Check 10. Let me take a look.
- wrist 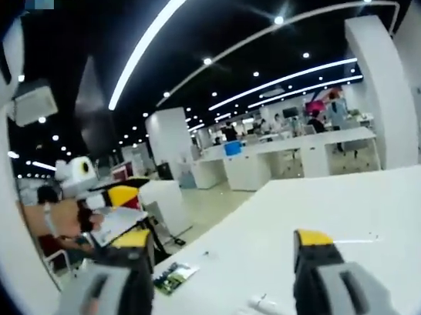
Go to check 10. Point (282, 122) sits 5.09 metres from the camera.
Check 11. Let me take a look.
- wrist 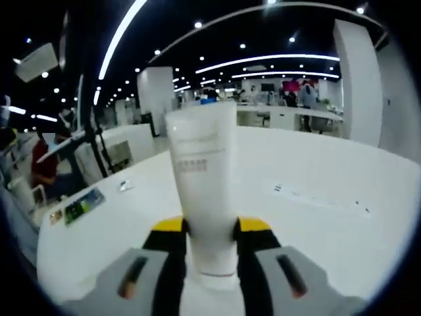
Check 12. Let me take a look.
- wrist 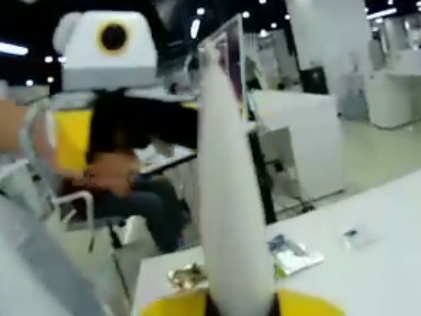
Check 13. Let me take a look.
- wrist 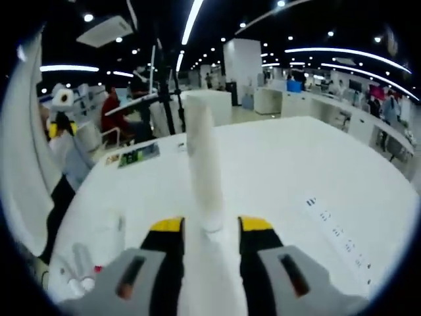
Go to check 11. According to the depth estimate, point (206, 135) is 0.08 metres from the camera.
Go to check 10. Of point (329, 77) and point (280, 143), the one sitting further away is point (329, 77).
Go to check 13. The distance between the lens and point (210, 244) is 0.17 metres.
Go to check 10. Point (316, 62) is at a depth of 3.31 metres.
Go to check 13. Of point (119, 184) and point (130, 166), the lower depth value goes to point (119, 184).
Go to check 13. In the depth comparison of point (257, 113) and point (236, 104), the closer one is point (257, 113).
